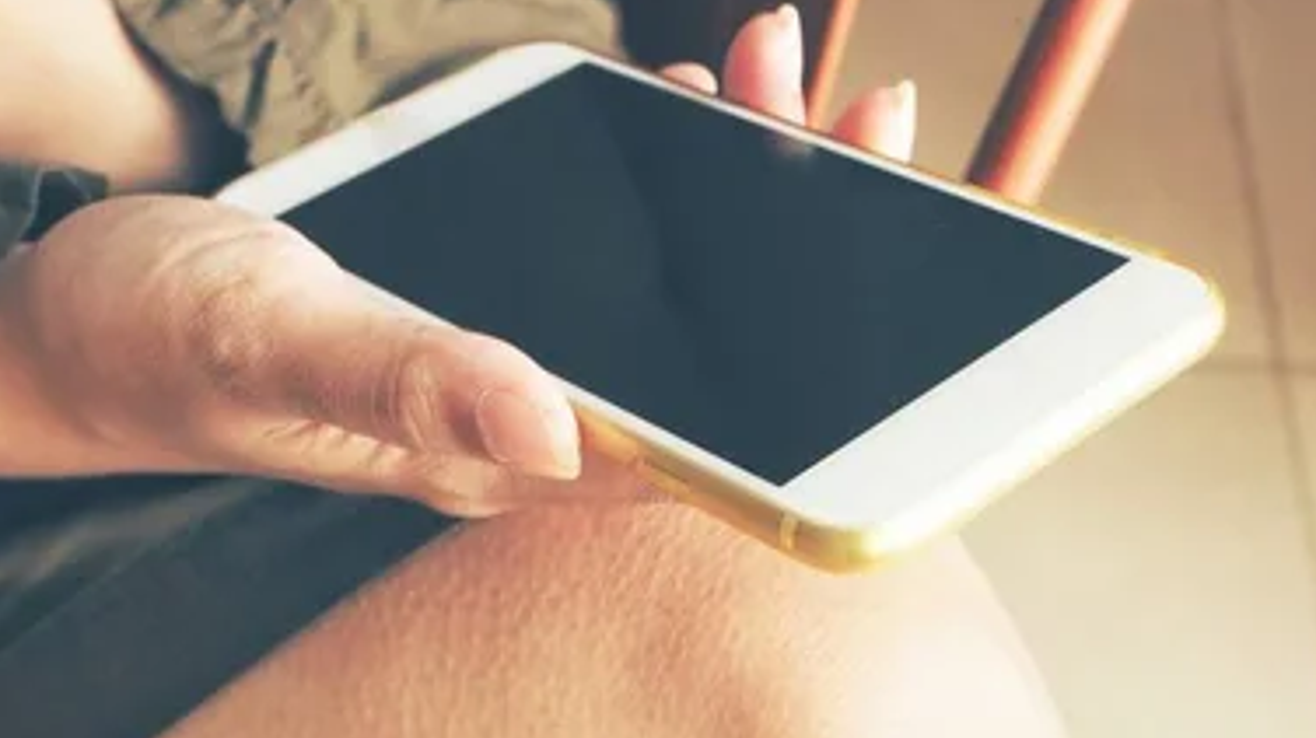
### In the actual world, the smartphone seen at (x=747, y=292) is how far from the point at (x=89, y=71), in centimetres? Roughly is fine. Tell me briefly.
13 centimeters

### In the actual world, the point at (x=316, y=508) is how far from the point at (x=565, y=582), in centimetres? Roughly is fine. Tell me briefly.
4 centimeters

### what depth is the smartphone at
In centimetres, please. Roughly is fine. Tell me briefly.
Maybe 51 centimeters.

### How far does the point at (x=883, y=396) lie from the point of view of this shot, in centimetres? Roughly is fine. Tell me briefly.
Somewhere near 48 centimeters.

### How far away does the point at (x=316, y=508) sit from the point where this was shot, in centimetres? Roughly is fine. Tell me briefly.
The point at (x=316, y=508) sits about 52 centimeters away.

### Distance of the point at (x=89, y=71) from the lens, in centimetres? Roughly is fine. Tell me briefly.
Maybe 56 centimeters.

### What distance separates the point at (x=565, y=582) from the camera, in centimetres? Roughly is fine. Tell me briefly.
Its depth is about 52 centimeters.

